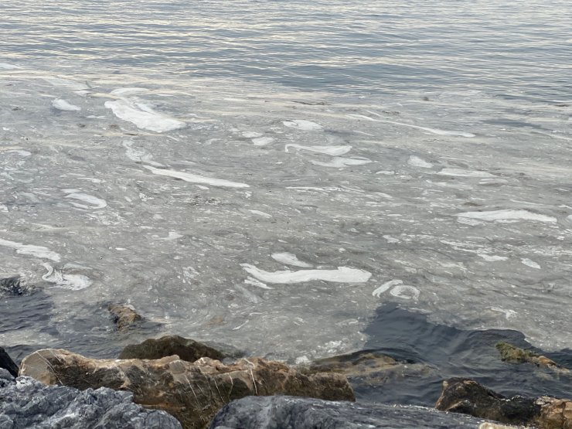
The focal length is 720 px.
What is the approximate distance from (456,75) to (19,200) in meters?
9.84

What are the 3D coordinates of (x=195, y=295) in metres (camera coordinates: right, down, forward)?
(-0.66, 0.59, 5.25)

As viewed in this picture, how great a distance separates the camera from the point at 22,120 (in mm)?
9617

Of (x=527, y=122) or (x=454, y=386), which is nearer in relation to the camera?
(x=454, y=386)

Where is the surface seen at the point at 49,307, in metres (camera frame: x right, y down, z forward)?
(-1.66, 0.65, 5.04)

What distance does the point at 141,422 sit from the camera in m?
2.88

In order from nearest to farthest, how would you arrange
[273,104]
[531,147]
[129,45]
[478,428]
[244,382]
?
[478,428] < [244,382] < [531,147] < [273,104] < [129,45]

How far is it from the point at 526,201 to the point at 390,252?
1.91 m

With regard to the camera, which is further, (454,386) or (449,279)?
(449,279)

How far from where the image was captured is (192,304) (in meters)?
5.15

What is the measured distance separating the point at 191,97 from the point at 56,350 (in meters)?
8.20

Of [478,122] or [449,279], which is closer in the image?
[449,279]

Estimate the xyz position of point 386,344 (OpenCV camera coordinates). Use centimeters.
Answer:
(66, 85, 469)

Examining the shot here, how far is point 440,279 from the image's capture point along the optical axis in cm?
548

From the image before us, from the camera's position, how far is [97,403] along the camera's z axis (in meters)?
2.98

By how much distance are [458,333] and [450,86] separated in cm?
904

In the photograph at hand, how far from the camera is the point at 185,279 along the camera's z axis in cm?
547

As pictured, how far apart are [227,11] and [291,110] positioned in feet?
46.1

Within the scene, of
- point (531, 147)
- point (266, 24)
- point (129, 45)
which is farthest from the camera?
point (266, 24)

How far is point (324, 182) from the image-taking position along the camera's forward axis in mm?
7609

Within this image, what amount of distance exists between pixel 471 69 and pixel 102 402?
13.4 m

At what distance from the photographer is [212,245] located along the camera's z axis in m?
6.02

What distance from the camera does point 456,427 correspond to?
9.92 ft
